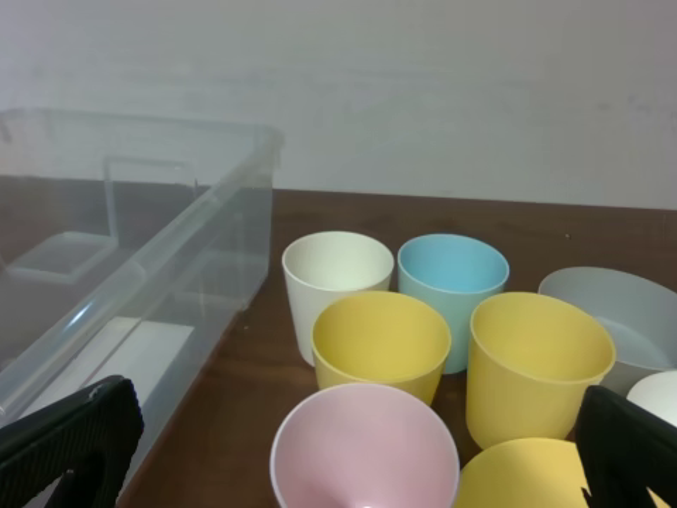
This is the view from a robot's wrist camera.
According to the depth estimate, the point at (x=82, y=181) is 45.0 centimeters from the camera.
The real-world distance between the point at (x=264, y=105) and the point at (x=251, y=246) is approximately 25.7 centimeters.
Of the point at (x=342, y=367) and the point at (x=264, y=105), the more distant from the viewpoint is the point at (x=264, y=105).
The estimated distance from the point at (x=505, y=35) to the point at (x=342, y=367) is 42.0 centimeters.
